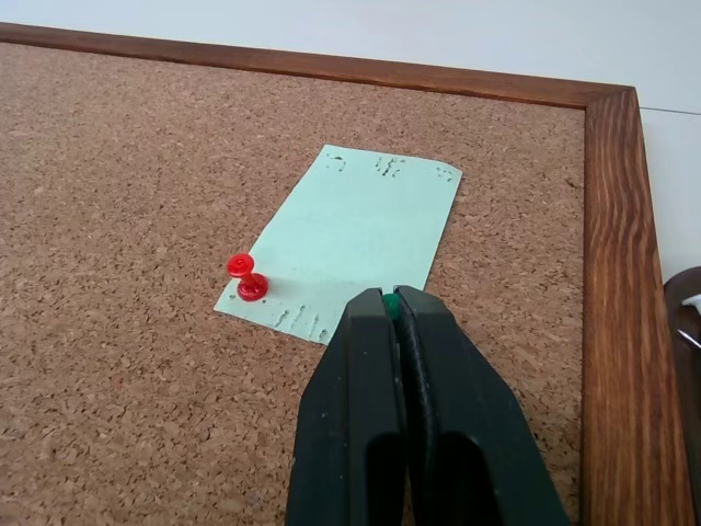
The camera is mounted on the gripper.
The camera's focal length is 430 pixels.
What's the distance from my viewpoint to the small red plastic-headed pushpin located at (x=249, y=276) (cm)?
10.7 cm
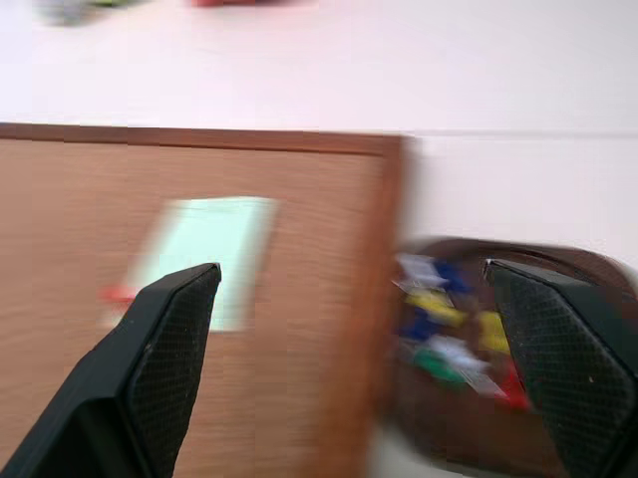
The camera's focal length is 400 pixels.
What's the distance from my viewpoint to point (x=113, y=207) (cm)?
20.3 cm
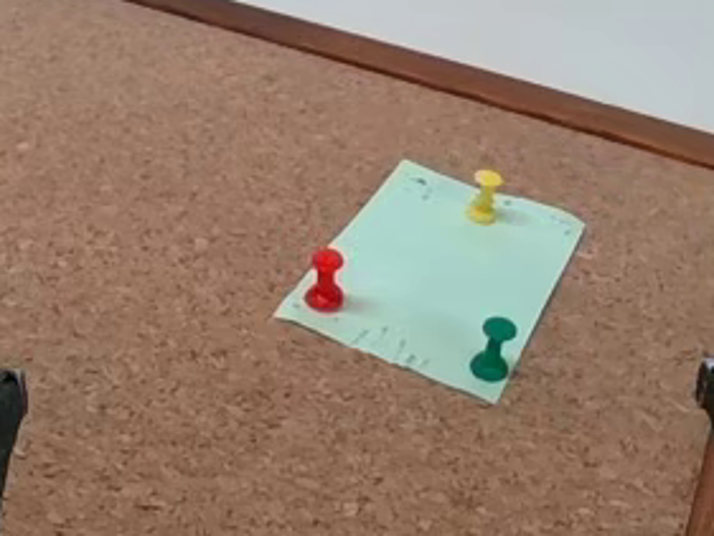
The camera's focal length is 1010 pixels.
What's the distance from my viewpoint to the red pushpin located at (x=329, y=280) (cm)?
20.9 cm
